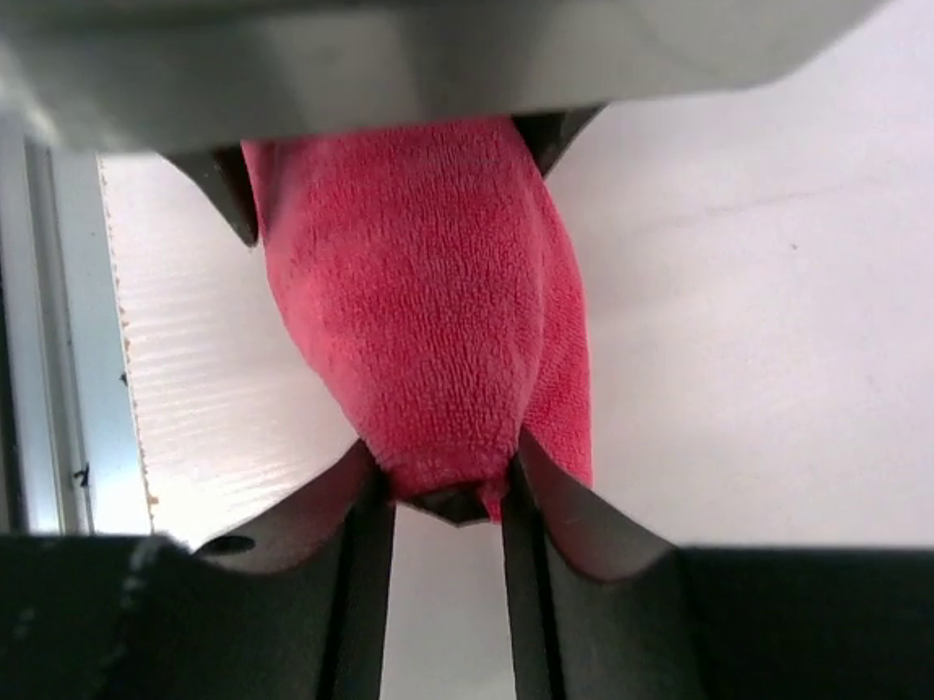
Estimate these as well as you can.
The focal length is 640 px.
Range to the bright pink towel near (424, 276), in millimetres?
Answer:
122 millimetres
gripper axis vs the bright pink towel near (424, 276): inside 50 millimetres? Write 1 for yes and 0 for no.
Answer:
1
